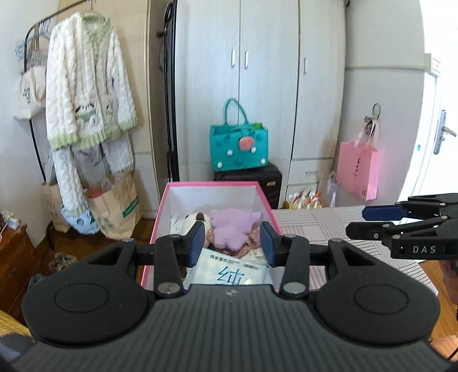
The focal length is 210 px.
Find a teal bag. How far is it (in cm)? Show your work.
Location: (237, 147)
Edge pixels: (209, 136), (267, 131)
Size in pixels = √((267 - 209)² + (136 - 131)²) = 58 px
True size ≈ 29.1 cm
Distance from the camera = focal length × true size / size in pixels = 210 × 29.1 / 58 = 105.4 cm
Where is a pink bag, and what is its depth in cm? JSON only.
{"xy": [358, 164], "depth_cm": 101.9}
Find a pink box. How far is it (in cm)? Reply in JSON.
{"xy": [183, 198], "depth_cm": 47.7}
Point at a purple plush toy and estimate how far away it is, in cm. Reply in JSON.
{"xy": [232, 224], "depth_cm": 38.5}
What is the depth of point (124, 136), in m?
1.147
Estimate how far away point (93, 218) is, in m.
1.073
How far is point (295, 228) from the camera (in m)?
0.505
